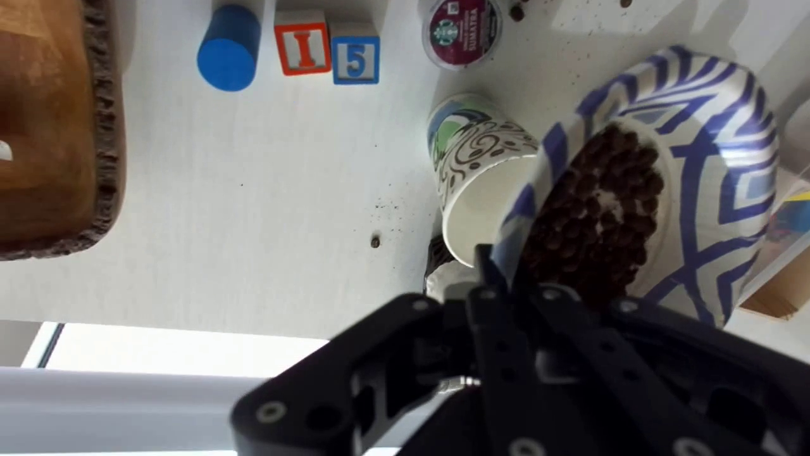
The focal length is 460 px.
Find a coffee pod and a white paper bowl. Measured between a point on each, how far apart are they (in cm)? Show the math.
Coffee pod: at (462, 31), depth ≈ 27.4 cm
White paper bowl: at (714, 190), depth ≈ 19.2 cm
Gap across the image ≈ 13.8 cm
Depth gap = 27.4 - 19.2 = 8.2 cm
Distance = √(gap across the image² + depth gap²) = √(13.8² + 8.2²) = 16.1 cm
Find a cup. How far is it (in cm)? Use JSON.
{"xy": [487, 159], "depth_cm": 26.5}
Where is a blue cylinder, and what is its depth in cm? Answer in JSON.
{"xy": [229, 48], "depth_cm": 24.4}
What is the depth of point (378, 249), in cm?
43.1
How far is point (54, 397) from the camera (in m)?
0.472
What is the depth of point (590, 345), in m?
0.098
